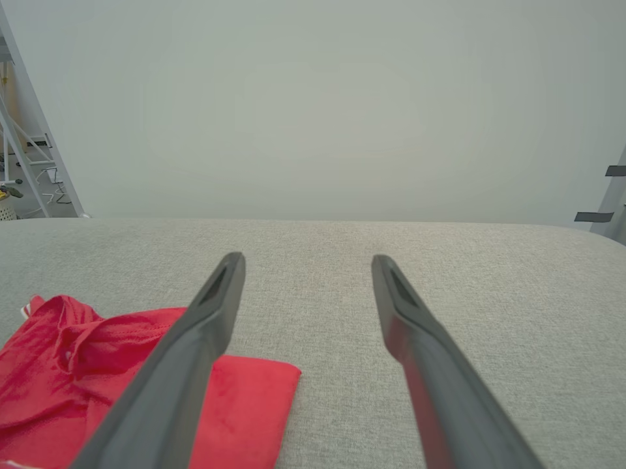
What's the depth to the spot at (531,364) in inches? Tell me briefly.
Close to 9.6 inches.

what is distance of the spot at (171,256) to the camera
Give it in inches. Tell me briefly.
15.1 inches.

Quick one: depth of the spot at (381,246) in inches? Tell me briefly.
15.7 inches or so.

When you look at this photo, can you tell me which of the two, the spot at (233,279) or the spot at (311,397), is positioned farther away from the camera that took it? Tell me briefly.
The spot at (311,397) is the farther one.

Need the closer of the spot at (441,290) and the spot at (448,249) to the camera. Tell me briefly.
It's the spot at (441,290).

